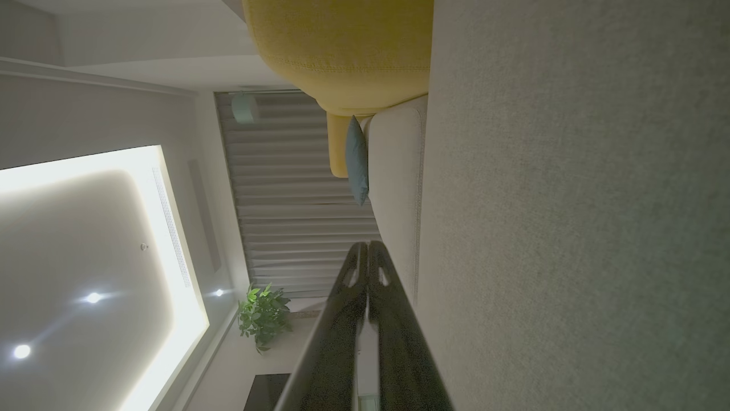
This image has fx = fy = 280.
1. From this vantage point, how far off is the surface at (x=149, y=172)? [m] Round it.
Around 2.89 m.
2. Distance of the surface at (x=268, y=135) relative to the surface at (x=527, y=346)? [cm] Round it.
Roughly 398 cm.
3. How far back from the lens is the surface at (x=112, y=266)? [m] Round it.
That's 2.43 m.
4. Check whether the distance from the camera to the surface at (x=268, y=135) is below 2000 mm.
No.
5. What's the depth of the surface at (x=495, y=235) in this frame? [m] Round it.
It's about 0.21 m away.
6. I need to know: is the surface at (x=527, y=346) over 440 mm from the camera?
No.
